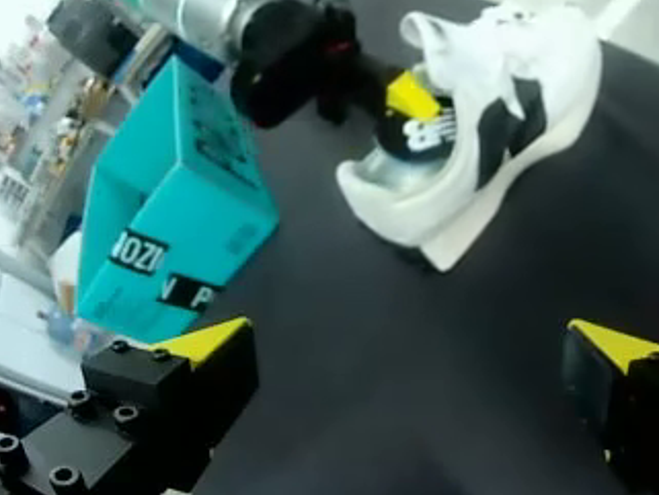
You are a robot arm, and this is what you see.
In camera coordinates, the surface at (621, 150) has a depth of 291 mm.
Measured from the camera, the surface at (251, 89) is 317 mm away.
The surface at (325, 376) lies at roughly 413 mm from the camera.
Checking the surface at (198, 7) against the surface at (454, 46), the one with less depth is the surface at (454, 46).
